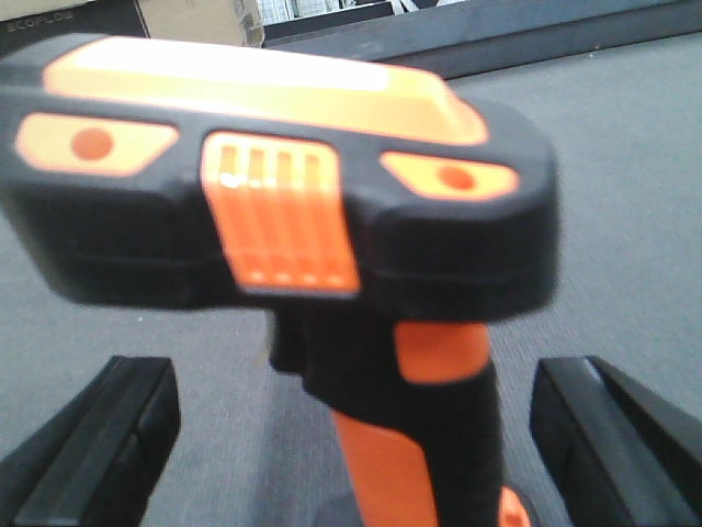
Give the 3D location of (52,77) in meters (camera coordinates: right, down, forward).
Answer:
(-0.056, -0.032, 0.103)

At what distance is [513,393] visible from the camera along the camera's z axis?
259 mm

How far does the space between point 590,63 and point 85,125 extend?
26.42 inches

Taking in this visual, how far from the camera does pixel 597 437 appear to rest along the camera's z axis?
8.4cm

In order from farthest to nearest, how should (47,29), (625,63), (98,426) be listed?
1. (47,29)
2. (625,63)
3. (98,426)

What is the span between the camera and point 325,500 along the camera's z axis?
22.7 cm

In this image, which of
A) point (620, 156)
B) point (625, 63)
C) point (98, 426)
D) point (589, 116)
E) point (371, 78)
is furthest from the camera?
point (625, 63)

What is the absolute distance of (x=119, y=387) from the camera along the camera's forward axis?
0.314ft

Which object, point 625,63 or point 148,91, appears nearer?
point 148,91

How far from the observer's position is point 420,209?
91 mm

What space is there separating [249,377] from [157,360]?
19.8 centimetres

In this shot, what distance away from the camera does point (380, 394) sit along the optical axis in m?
0.131

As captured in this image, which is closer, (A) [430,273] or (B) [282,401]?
(A) [430,273]

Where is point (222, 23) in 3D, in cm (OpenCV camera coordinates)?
(-16.3, -28.3, 70.1)

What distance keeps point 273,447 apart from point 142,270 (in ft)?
0.599

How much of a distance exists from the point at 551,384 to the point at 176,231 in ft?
0.233

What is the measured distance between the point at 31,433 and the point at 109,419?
250mm

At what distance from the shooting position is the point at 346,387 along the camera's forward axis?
132mm

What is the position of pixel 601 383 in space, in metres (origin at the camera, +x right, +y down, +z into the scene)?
(0.043, 0.023, 0.093)

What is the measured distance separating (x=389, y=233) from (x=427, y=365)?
46 mm

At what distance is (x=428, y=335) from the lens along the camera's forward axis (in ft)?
0.403

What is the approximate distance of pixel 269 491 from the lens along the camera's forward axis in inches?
9.24
